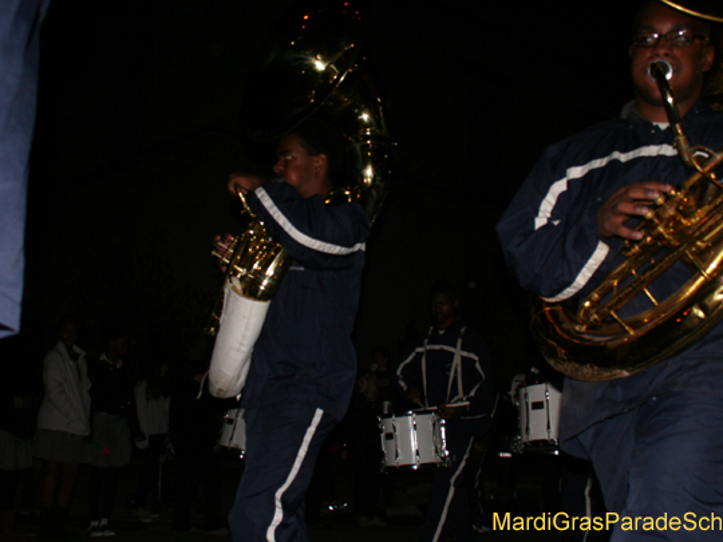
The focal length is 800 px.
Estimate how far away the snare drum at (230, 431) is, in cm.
536.3
